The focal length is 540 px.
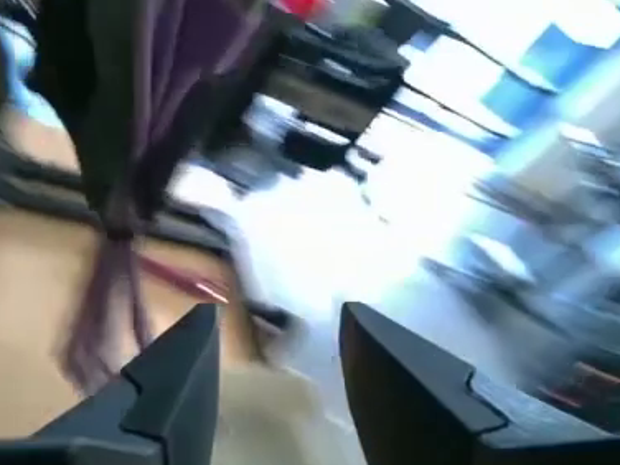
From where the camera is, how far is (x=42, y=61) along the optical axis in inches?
5.80

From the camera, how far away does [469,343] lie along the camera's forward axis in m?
3.013

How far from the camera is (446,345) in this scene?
2845 millimetres

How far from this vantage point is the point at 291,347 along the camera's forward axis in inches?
27.81

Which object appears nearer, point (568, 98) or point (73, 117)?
point (73, 117)

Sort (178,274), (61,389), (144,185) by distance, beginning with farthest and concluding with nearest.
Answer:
(178,274), (61,389), (144,185)

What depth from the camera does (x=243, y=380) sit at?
20.89 inches

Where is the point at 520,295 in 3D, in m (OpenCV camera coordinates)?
(1.372, 0.421, 3.760)

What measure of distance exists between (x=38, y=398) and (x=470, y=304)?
319.0 centimetres

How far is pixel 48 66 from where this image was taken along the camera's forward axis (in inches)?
5.78

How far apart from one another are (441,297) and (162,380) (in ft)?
10.624

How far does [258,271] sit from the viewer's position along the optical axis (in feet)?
2.461

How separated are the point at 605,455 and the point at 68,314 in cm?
55.7

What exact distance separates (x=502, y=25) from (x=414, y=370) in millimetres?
4303

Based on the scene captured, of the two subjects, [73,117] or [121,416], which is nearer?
[121,416]

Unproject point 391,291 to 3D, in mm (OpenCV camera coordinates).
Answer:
(413, 306, 2884)

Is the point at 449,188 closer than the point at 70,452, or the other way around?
the point at 70,452

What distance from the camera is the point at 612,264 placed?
3.652m

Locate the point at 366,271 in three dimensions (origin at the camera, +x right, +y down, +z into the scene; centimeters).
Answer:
(28.3, 20.1, 285.2)

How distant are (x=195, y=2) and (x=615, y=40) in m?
4.522

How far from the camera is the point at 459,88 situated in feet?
13.415

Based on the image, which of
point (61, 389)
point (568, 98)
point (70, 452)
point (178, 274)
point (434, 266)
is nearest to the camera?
point (70, 452)

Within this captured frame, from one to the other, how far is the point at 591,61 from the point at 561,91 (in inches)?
10.04
